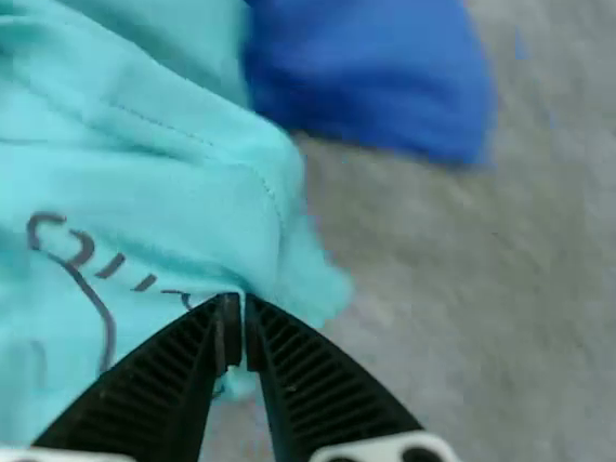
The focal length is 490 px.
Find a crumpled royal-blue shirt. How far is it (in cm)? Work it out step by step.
Position in the image: (361, 60)
Edges: (245, 69), (487, 69)
Size in pixels = 487 - 245 = 242 px
Physical size ≈ 9.2 cm
Depth = focal length × physical size / size in pixels = 490 × 9.2 / 242 = 18.6 cm
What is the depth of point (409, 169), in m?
0.20
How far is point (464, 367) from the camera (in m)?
0.22
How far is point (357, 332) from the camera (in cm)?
21.4
